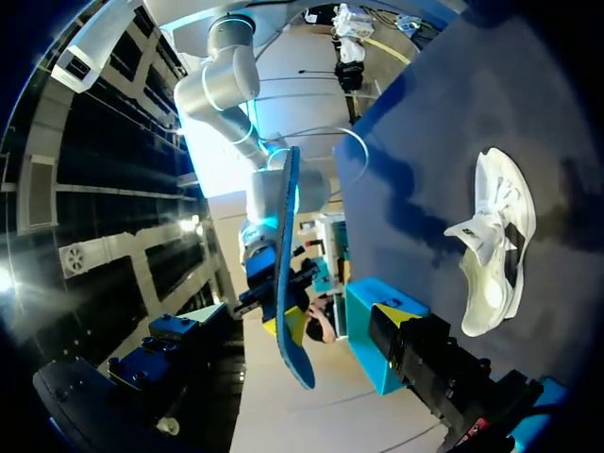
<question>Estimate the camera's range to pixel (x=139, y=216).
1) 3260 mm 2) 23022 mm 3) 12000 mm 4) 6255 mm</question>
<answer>1</answer>
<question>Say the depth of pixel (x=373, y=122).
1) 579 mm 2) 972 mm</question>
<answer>1</answer>
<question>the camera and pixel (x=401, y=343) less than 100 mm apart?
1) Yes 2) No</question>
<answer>1</answer>
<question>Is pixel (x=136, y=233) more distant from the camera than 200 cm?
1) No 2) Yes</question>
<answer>2</answer>
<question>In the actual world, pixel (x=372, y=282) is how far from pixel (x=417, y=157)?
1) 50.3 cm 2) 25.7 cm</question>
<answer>1</answer>
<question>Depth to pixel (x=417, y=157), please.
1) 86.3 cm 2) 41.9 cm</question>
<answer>2</answer>
